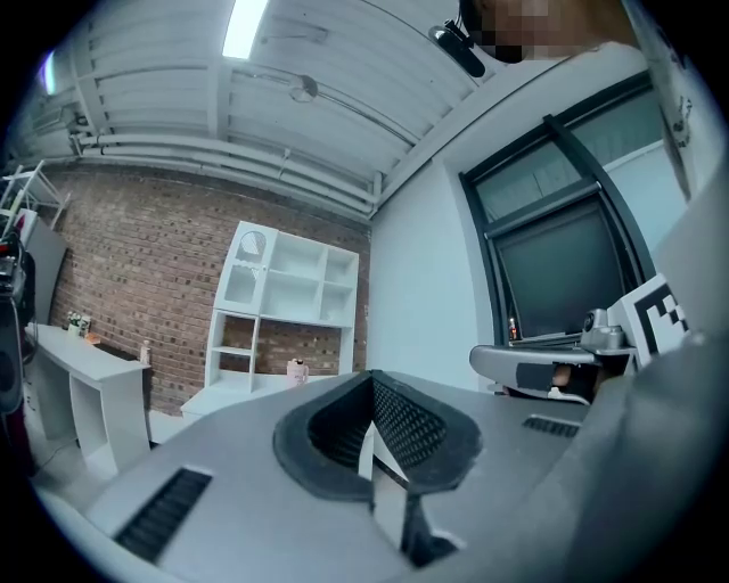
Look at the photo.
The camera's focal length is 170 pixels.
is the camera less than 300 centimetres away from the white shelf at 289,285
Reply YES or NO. YES
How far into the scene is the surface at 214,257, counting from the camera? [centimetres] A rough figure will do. 113 centimetres
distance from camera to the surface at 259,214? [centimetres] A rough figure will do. 140 centimetres
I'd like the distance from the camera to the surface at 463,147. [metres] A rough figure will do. 1.09 metres
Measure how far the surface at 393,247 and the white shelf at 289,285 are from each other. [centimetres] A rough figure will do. 99 centimetres
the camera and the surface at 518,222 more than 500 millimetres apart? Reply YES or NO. YES
